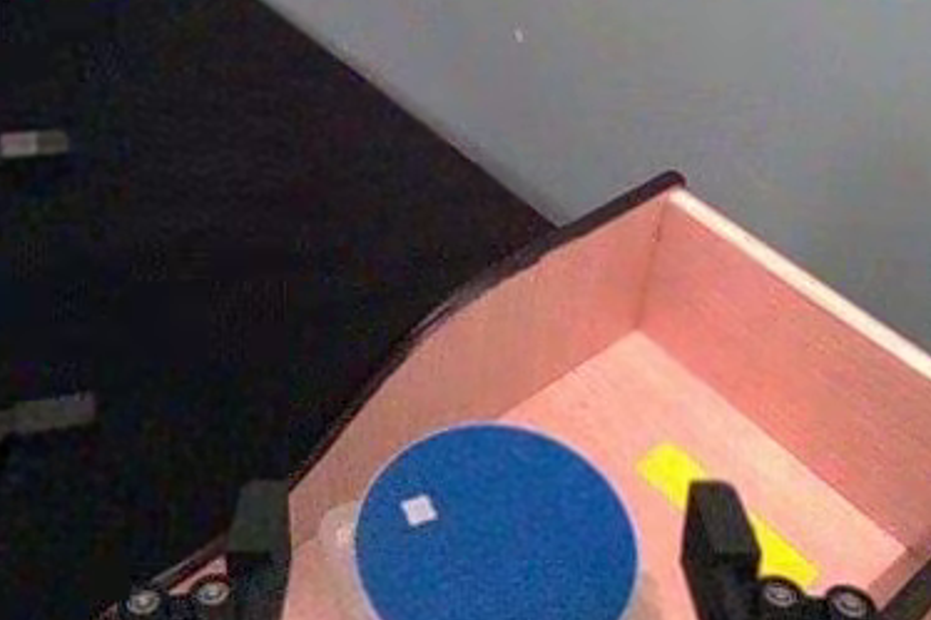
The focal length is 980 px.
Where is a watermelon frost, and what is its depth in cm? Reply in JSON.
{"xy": [491, 551], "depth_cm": 17.6}
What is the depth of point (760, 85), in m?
0.345
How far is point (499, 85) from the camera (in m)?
0.469
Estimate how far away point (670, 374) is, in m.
0.284
